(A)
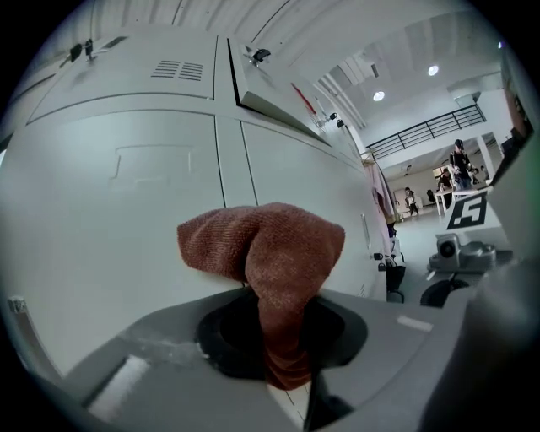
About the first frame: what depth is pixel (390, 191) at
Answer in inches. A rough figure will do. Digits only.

33

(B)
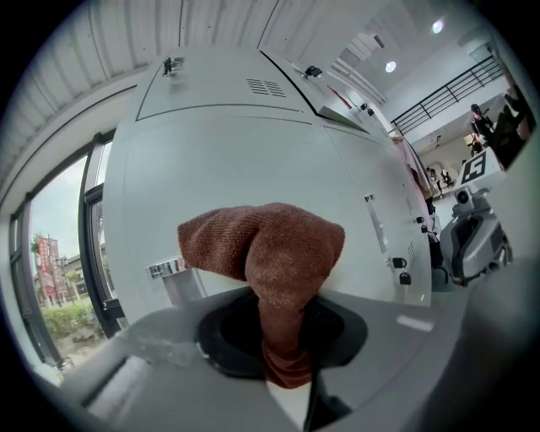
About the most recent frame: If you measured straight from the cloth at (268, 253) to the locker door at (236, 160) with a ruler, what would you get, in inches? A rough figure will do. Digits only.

4

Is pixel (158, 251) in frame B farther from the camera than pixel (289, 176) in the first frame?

No

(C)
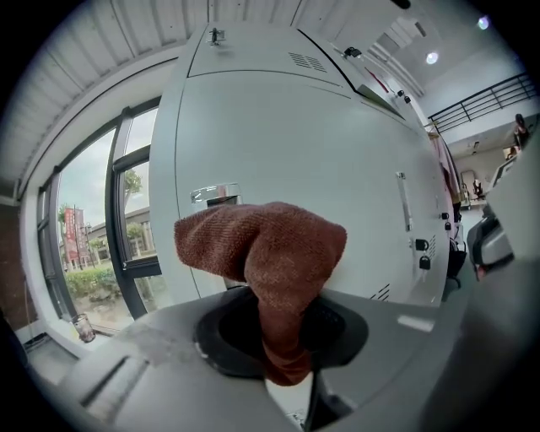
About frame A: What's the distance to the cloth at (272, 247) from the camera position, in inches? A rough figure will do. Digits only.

3

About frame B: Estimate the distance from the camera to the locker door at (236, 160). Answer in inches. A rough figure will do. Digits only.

5

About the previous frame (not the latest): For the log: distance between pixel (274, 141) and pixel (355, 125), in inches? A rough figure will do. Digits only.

11

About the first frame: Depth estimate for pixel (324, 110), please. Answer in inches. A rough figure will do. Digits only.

14

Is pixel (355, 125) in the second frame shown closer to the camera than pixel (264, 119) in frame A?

No

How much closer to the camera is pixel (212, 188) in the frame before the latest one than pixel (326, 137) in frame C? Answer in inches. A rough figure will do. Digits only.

1

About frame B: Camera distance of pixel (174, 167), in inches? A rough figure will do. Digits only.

4

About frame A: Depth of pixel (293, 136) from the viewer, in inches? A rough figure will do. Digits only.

7

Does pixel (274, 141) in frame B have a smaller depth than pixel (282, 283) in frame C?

No

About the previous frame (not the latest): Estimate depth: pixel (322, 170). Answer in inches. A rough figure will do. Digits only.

6

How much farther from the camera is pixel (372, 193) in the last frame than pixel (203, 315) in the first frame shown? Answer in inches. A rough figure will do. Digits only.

4

